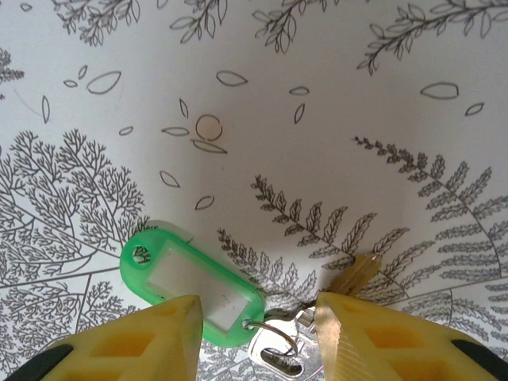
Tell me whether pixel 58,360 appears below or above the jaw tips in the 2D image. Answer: Pixel 58,360 appears below the jaw tips in the 2D image.
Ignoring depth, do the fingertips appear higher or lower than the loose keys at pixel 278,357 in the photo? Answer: In the photo, the fingertips appear higher than the loose keys at pixel 278,357.
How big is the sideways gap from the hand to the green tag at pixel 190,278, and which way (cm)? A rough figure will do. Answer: Lining my fingers up with the green tag at pixel 190,278 takes a sideways move of 2 cm left.
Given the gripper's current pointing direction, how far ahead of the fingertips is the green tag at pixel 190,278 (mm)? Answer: The approach depth from the fingertips to the green tag at pixel 190,278 is about 8 mm.
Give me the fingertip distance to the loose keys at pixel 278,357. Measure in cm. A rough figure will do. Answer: The gap between the jaw tips and the loose keys at pixel 278,357 is about 2 cm.
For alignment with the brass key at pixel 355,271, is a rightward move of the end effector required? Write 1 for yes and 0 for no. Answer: 1
